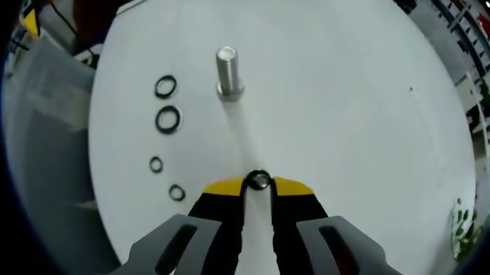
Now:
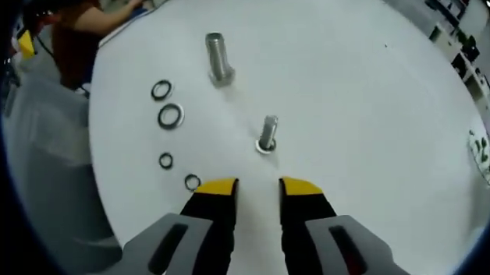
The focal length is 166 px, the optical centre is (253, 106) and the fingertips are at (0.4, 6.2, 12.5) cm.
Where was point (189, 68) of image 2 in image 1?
[199, 69]
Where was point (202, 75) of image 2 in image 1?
[210, 81]
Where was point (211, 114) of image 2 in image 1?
[210, 129]
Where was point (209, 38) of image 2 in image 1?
[221, 57]
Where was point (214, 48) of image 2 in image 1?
[226, 67]
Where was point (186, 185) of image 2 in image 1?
[170, 194]
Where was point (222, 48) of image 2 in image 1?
[234, 67]
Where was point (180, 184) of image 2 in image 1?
[165, 192]
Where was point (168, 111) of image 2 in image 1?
[167, 114]
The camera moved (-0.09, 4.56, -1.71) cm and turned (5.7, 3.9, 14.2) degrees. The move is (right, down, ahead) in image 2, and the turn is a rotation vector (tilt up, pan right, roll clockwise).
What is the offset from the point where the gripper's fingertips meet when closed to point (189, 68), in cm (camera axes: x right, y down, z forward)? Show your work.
Match in image 1: (199, 69)
Lens distortion: small
With the camera's turn undone = (199, 69) rotated by (-5.7, -3.9, -14.2) degrees = (182, 101)
Disparity in y = 101 − 68 = 33 px
Pixels from centre = 101 − 106 = -5 px
Depth = (focal length × move down − pixels from centre × move ahead) / disparity = (166 × 4.56 − (-5) × (-1.71)) / 33 = (756.96 − 8.55) / 33 = 748.41 / 33 = 22.7 cm
Right of the camera ≈ -9.3 cm
Down from the camera ≈ -5.5 cm
From the fingertips = (right, down, depth) − fingertips = (-9.3, -5.5, 22.7) − (0.4, 6.2, 12.5) = (-9.7, -11.7, 10.2) cm
Between the fingers? no
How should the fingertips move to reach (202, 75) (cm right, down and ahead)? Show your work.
Match in image 1: (210, 81)
Lens distortion: small
With the camera's turn undone = (210, 81) rotated by (-5.7, -3.9, -14.2) degrees = (195, 110)
Disparity in y = 110 − 75 = 35 px
Pixels from centre = 110 − 106 = 4 px
Depth = (focal length × move down − pixels from centre × move ahead) / disparity = (166 × 4.56 − 4 × (-1.71)) / 35 = (756.96 − (-6.84)) / 35 = 763.8 / 35 = 21.8 cm
Right of the camera ≈ -7.0 cm
Down from the camera ≈ -4.2 cm
From the fingertips = (right, down, depth) − fingertips = (-7.0, -4.2, 21.8) − (0.4, 6.2, 12.5) = (-7.4, -10.4, 9.3) cm
Between the fingers? no
